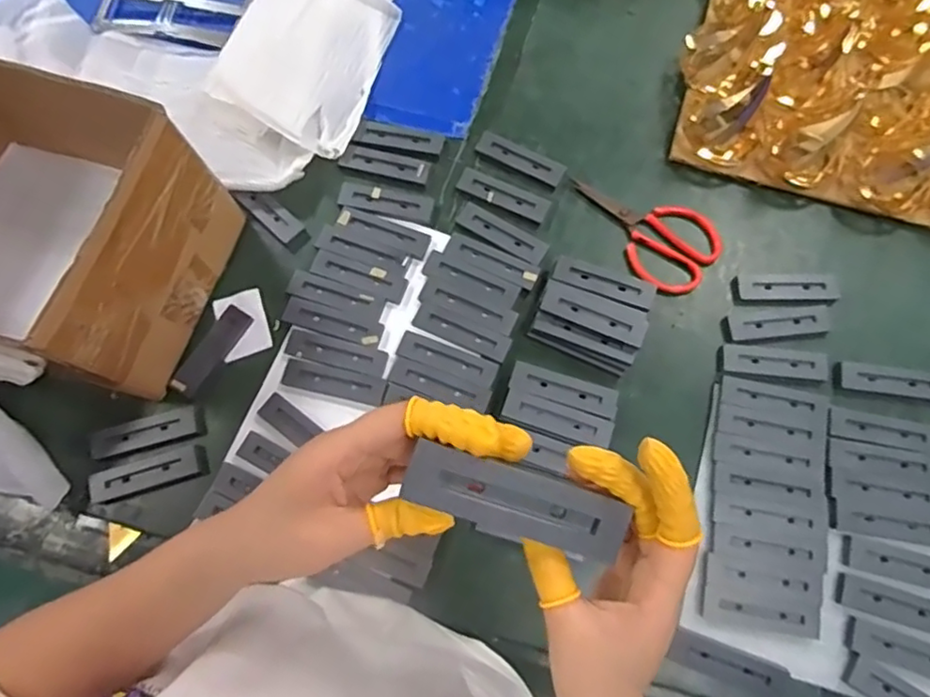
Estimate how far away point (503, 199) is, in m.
0.703
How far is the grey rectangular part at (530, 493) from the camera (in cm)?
28.6
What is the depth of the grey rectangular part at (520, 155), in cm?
72.4
